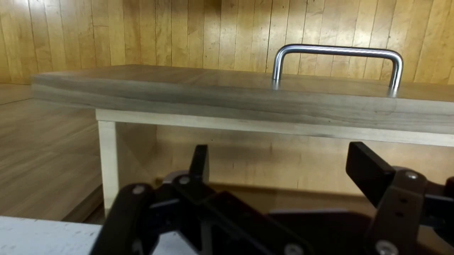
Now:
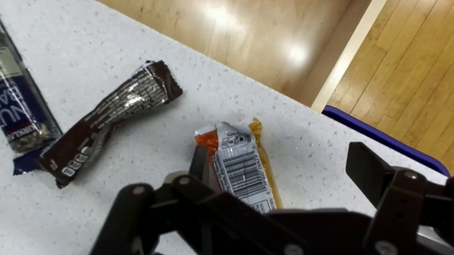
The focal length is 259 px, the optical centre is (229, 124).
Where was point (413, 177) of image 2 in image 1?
on the gripper
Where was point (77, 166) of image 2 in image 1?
out of view
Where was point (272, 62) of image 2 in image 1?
[428, 152]
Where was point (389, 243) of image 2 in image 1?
on the gripper
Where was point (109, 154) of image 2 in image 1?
out of view
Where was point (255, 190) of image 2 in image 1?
out of view
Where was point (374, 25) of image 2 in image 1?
out of view
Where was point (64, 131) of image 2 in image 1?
out of view
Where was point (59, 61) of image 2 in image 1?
out of view
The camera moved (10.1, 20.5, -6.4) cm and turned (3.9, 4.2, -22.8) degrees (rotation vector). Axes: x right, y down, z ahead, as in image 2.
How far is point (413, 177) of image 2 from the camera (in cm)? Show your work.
Same point in image 1: it moves with the camera, so can't triangulate
Depth by eye: about 11.0 cm
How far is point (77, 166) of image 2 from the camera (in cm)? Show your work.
Same point in image 1: out of view, so can't triangulate
Depth by eye: about 19.2 cm
